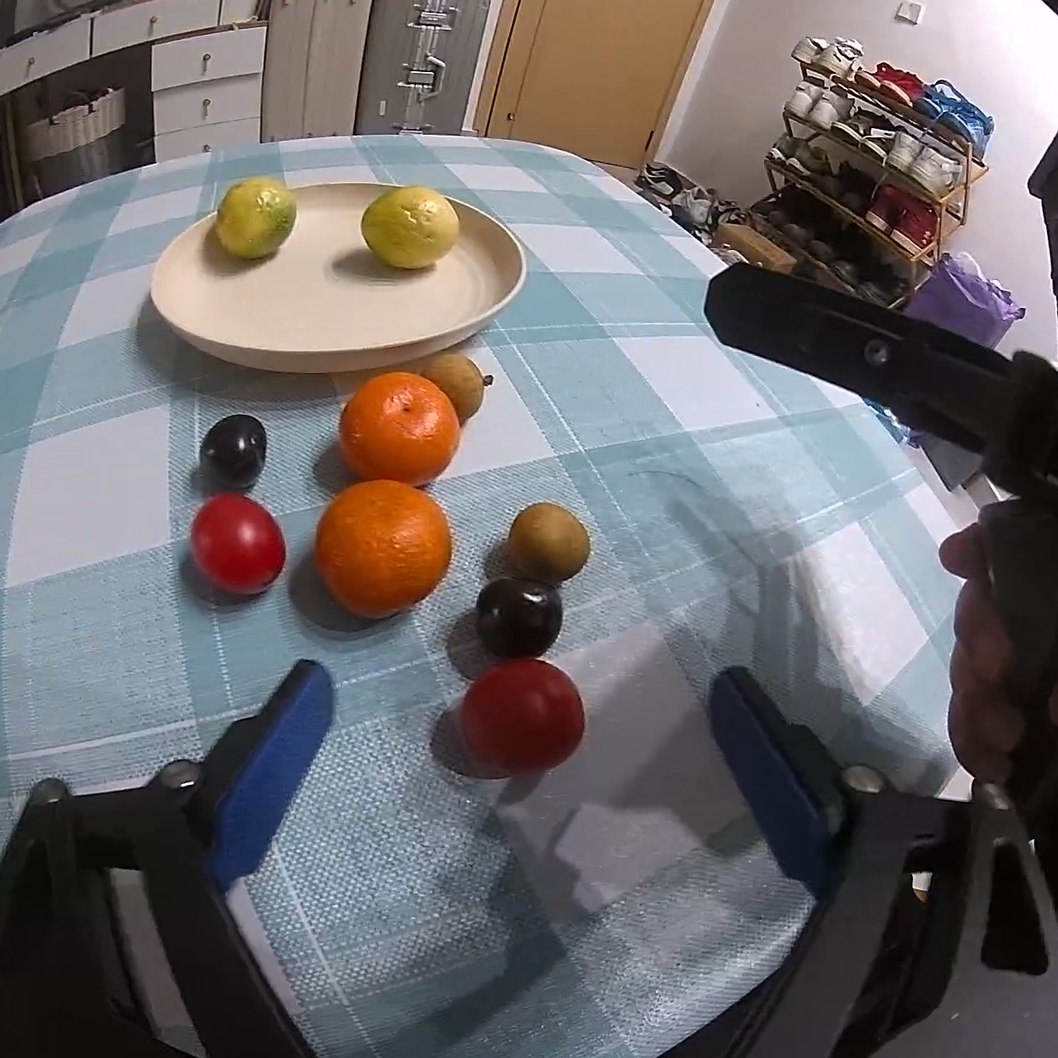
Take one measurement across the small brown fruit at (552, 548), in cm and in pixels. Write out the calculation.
Actual size ≈ 2.9 cm
Opposite edges: (518, 514), (576, 572)
Apparent size = sqrt((576 - 518)^2 + (572 - 514)^2) = 82 px
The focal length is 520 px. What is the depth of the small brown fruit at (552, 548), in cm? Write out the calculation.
Depth = focal length * actual size / apparent size = 520 * 2.9 / 82 = 18.4 cm
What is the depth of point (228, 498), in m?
0.16
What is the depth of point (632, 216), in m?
0.47
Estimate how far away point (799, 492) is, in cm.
27.0
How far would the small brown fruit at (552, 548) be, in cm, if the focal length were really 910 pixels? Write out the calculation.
Depth = focal length * actual size / apparent size = 910 * 2.9 / 82 = 32.2 cm
